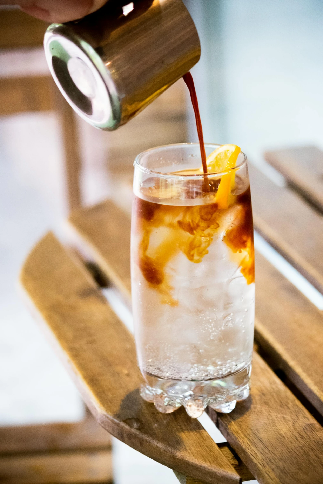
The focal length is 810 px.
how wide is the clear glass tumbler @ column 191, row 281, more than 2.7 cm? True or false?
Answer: true
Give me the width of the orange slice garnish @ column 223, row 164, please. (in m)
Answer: 0.019 m
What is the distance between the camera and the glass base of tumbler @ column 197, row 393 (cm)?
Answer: 45.7 cm
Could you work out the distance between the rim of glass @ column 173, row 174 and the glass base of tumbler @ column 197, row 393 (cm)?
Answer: 12.5 cm
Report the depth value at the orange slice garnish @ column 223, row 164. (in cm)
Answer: 44.4 cm
